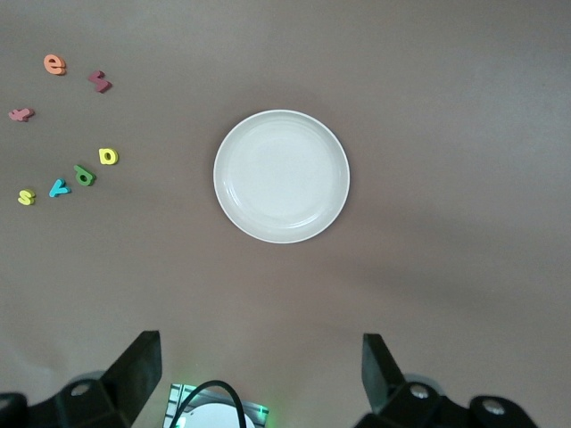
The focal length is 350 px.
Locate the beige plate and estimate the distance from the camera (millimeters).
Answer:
(283,175), 520 millimeters

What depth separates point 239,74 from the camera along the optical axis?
1.587 feet

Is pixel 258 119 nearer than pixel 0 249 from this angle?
Yes

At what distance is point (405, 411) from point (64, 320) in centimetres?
71.5

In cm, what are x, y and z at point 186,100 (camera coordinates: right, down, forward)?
(-14.6, -16.7, 49.9)

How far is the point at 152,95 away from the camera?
50.0 centimetres

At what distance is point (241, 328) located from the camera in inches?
24.23

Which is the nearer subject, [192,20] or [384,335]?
[192,20]

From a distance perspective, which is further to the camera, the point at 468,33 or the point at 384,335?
the point at 384,335

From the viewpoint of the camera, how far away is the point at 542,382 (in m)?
0.608

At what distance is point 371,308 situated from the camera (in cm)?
58.5

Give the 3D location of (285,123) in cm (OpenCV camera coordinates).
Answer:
(-0.3, -13.1, 49.1)

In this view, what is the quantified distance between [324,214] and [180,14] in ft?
1.124

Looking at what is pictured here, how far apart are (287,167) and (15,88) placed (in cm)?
42.1

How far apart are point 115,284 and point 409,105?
563 mm

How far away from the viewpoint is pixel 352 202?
531 millimetres

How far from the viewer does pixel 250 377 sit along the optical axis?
64.8 cm

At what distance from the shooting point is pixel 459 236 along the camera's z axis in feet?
1.759
